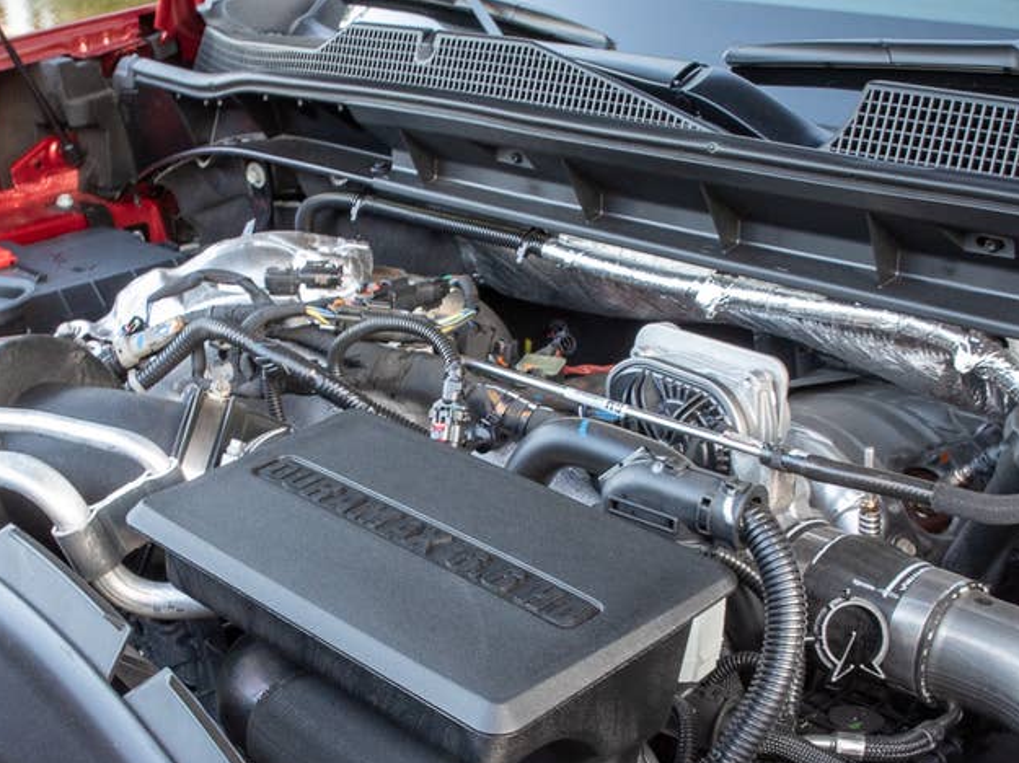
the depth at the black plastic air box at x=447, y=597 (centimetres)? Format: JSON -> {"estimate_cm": 97.1}
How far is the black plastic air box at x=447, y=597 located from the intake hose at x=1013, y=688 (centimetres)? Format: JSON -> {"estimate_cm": 33.1}
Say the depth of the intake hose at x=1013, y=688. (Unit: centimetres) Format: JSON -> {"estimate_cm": 102.4}
